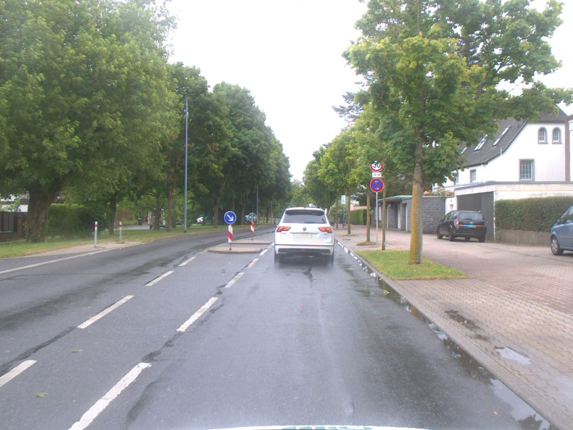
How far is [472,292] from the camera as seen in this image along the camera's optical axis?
35.4ft

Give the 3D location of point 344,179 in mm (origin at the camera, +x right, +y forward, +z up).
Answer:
(4025, 40007, 2364)

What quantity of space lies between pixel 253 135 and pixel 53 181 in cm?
2181

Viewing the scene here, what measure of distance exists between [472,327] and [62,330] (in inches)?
204

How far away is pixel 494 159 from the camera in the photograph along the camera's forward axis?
4629cm

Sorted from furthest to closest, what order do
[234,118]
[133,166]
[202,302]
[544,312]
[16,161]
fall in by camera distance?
1. [234,118]
2. [133,166]
3. [16,161]
4. [202,302]
5. [544,312]

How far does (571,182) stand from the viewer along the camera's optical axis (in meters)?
29.3

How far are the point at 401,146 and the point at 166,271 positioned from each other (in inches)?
263

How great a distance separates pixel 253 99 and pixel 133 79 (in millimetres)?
24385

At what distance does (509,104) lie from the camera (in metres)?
15.3

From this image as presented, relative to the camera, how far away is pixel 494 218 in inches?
1167

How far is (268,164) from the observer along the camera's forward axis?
5806 cm

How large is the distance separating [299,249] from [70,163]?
601 inches

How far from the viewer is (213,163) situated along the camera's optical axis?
136 ft

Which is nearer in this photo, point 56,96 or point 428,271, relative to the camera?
point 428,271

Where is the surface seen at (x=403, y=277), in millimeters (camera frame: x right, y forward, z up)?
(2691, 13266, -1362)

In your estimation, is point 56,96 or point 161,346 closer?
point 161,346

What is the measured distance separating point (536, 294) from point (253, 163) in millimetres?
42390

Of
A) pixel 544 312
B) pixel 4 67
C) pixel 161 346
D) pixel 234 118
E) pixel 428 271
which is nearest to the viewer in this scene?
pixel 161 346

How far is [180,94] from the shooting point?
39.2 meters

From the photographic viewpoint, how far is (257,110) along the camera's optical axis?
50.7m

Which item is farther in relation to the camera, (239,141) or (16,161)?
(239,141)

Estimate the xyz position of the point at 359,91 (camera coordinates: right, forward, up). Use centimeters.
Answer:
(208, 1658, 338)
